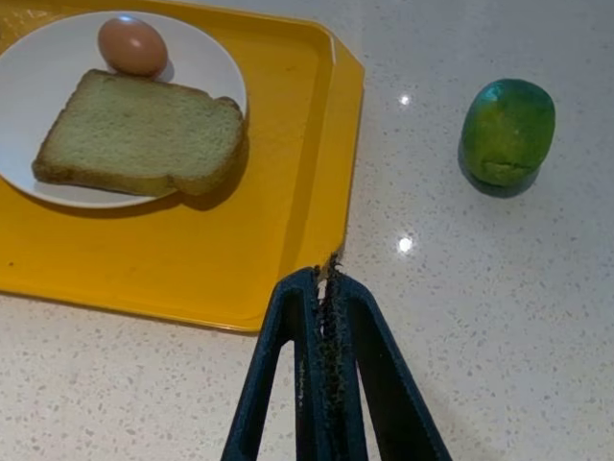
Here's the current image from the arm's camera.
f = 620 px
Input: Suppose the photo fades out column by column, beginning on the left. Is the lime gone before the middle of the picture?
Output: no
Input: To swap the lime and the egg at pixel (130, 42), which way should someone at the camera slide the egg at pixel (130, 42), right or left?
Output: right
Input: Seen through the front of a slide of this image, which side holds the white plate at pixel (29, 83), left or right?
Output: left
